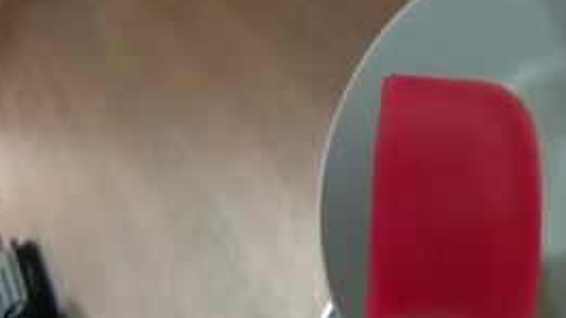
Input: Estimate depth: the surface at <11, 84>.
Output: 32.7 inches.
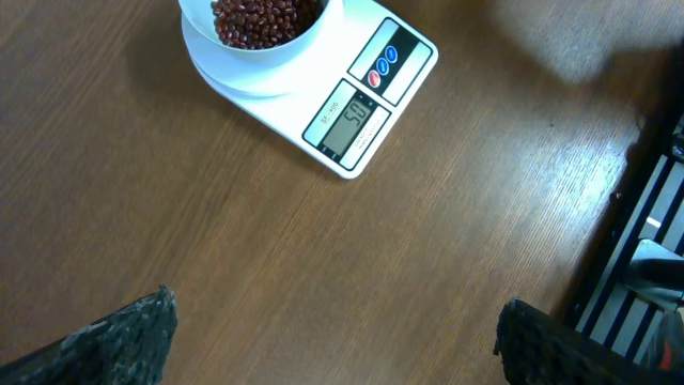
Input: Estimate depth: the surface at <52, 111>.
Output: 13.2 inches.
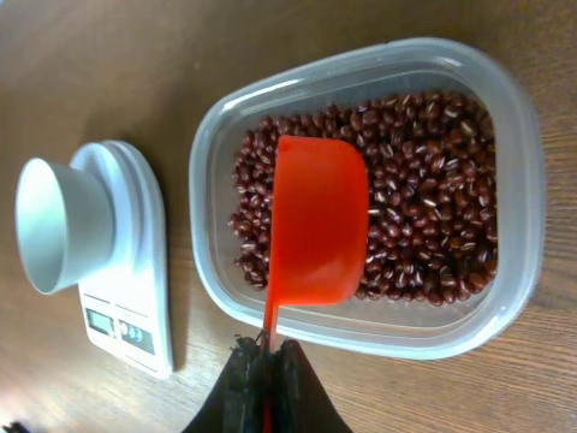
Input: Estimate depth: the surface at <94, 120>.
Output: 17.4 inches.
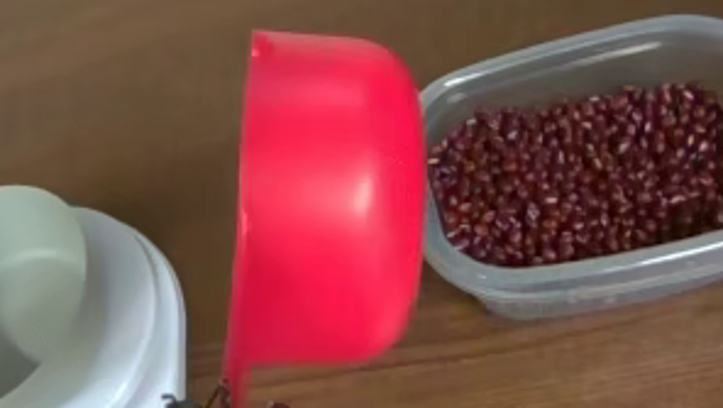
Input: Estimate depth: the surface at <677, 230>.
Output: 13.8 inches.
